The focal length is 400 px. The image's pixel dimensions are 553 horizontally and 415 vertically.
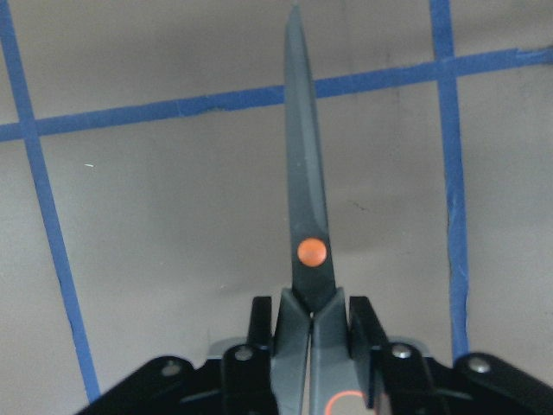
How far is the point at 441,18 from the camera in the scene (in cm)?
21.4

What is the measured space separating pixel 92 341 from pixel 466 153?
0.842ft

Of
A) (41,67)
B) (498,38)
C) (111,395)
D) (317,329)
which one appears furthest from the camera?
(41,67)

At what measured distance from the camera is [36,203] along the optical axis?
0.251 meters

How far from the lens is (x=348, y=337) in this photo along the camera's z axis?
0.143 metres

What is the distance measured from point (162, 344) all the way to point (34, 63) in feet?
0.615

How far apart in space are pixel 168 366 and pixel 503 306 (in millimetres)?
208

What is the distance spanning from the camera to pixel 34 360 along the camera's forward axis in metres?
0.265

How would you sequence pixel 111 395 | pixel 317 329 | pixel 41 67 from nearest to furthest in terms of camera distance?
pixel 111 395
pixel 317 329
pixel 41 67

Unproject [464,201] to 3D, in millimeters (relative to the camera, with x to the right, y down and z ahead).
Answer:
(105, -3, 228)

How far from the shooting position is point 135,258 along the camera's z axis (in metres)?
0.247

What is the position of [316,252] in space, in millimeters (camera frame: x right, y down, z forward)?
(13, 16, 142)

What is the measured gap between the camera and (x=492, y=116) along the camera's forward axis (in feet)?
0.720

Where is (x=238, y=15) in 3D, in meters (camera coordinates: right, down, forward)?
(-0.023, -0.107, 0.224)

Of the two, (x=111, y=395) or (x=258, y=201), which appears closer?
(x=111, y=395)

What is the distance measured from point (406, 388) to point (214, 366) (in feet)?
0.180

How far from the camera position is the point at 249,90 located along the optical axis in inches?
9.00

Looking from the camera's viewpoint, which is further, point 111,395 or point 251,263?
point 251,263

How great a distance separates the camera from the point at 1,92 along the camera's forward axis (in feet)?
0.788

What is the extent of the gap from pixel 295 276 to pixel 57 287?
0.612 ft

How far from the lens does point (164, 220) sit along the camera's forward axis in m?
0.243

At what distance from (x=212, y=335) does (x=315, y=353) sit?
12.8 cm
